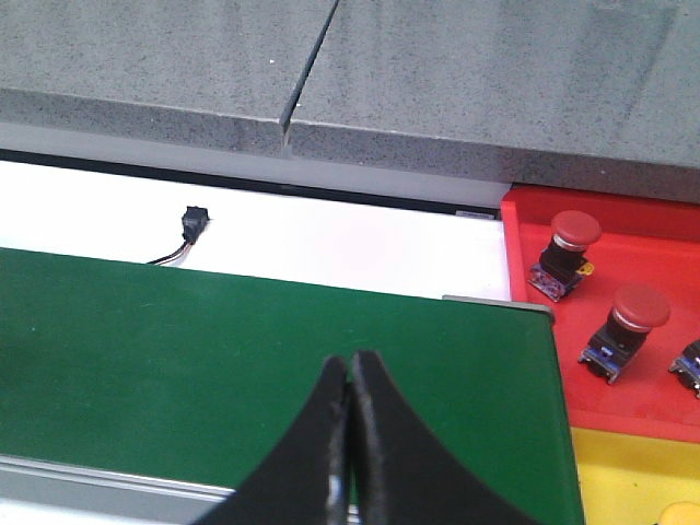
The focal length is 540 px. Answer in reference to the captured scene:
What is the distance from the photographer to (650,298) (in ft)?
1.244

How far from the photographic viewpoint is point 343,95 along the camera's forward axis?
0.525m

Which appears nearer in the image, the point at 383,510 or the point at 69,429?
the point at 383,510

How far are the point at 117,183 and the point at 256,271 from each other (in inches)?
7.77

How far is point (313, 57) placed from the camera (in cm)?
58.3

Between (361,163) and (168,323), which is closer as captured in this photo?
(168,323)

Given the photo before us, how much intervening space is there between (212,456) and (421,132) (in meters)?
0.319

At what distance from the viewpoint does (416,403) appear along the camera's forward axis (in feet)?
1.078

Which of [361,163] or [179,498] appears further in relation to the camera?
[361,163]

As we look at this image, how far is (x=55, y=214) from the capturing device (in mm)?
529

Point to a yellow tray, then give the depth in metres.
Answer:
(625, 476), 0.368 metres

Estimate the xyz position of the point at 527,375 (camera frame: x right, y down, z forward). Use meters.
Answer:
(0.115, 0.080, 0.344)

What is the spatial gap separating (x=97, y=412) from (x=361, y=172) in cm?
33.1

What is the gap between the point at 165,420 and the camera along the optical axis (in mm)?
314

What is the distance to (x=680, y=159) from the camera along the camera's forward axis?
47.2cm

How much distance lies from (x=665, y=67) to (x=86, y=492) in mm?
668

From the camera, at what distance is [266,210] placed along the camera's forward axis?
1.787ft

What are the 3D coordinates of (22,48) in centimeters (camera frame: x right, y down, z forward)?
(-33.7, -20.9, 56.4)

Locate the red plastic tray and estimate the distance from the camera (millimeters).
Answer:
(644, 246), 525 millimeters
